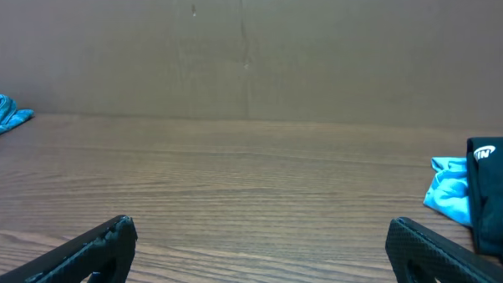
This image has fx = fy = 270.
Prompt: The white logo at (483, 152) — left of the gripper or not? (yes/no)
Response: No

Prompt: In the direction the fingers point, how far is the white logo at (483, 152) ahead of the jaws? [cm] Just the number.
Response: 23.9

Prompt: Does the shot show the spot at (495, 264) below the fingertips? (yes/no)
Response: Yes

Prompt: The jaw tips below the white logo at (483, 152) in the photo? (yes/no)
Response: Yes

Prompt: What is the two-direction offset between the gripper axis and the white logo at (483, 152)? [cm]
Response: 29.0 right, 9.9 down

